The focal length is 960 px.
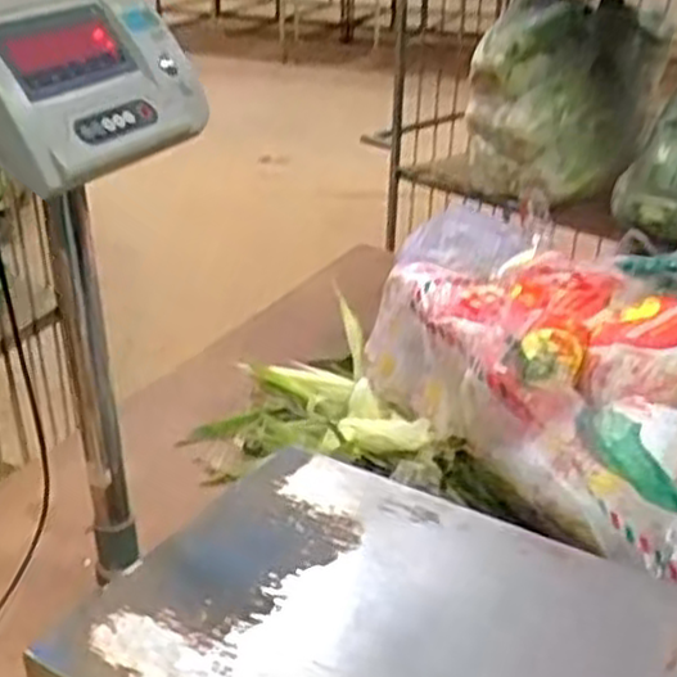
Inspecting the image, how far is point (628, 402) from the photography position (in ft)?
3.579

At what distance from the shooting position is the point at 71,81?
729mm

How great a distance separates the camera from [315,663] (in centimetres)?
77.6

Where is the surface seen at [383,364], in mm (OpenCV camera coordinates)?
(57, 33, 1238)

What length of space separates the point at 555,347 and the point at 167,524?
0.514m

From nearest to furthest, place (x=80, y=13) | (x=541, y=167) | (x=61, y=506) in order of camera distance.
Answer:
(x=80, y=13), (x=61, y=506), (x=541, y=167)

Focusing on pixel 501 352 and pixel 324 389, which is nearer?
pixel 501 352

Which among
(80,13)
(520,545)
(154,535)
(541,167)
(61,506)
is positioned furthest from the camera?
(541,167)

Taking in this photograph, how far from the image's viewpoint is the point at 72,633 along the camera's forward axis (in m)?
0.806

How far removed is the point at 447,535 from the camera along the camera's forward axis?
917 millimetres

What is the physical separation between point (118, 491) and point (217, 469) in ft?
0.892

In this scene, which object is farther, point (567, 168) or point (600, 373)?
point (567, 168)

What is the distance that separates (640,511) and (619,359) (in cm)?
19.2

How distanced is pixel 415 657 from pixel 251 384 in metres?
0.583

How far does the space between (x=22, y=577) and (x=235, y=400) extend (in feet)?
1.355

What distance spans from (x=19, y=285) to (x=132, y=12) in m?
1.006

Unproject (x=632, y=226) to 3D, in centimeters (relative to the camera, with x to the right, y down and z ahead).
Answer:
(65.8, -24.9, 219.4)

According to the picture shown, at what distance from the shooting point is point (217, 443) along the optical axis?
1235 mm

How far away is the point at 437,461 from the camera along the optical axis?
1096 mm

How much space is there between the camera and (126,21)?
0.801m

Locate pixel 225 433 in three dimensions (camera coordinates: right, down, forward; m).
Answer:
(-0.152, 0.128, 1.280)

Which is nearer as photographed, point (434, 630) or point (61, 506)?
point (434, 630)

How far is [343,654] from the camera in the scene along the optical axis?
78.6cm
